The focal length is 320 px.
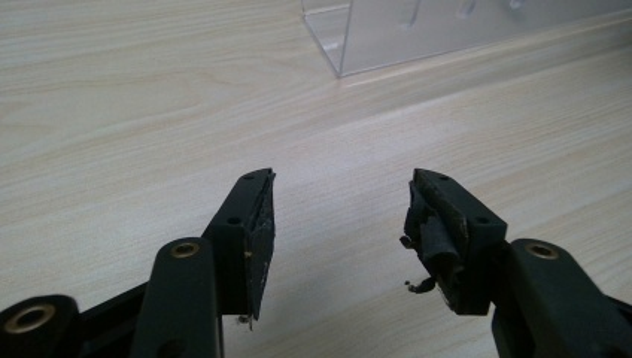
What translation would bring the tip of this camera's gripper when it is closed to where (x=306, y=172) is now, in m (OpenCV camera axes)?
(-0.015, -0.010, 0.050)

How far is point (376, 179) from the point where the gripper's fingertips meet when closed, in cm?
5.5

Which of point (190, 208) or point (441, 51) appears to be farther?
point (441, 51)

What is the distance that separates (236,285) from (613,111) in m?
0.25

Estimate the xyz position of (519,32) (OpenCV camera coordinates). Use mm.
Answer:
(142, -102, 222)

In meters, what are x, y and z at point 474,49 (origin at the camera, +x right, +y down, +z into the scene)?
(0.109, -0.087, 0.218)

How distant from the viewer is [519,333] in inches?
2.47

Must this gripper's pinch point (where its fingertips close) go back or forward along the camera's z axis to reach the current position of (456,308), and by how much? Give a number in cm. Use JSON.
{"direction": "back", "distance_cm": 3.5}

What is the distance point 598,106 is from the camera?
0.20 m

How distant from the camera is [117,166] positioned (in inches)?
6.12

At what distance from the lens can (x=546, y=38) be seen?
231mm

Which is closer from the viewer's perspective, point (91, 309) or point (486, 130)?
point (91, 309)

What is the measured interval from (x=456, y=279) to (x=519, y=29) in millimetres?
219

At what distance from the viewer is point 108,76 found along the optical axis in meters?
0.18

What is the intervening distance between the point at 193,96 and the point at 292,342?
0.451 feet

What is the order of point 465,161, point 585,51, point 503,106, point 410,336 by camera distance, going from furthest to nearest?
point 585,51 → point 503,106 → point 465,161 → point 410,336

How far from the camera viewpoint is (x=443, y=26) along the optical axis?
0.19 meters

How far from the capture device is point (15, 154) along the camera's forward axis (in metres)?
0.15

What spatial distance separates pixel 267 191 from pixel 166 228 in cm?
7.3

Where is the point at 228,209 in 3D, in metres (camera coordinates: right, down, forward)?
(-0.021, 0.008, 0.079)

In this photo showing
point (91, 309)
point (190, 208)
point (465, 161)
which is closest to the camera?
point (91, 309)

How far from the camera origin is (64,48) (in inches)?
7.60

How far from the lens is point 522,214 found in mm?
160

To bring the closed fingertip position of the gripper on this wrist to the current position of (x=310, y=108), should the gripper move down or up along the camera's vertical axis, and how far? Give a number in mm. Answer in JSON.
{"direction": "up", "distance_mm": 46}

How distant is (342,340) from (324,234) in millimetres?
44

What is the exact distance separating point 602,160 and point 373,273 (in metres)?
0.15

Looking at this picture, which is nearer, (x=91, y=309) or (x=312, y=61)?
(x=91, y=309)
